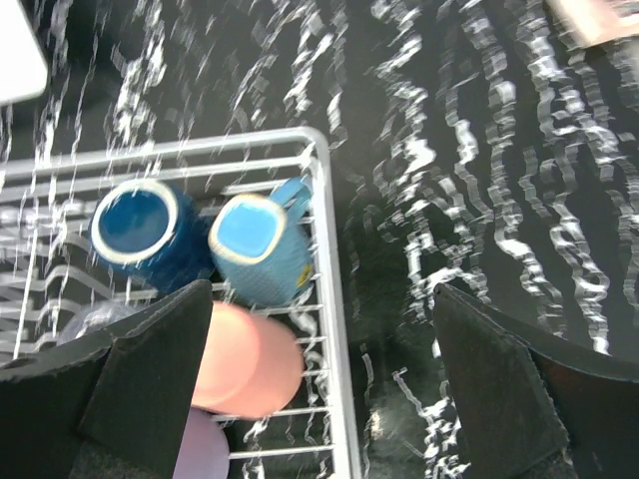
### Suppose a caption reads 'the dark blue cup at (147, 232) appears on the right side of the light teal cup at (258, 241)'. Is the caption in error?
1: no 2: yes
2: yes

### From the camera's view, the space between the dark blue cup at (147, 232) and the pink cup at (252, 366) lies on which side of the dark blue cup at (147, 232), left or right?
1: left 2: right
2: right

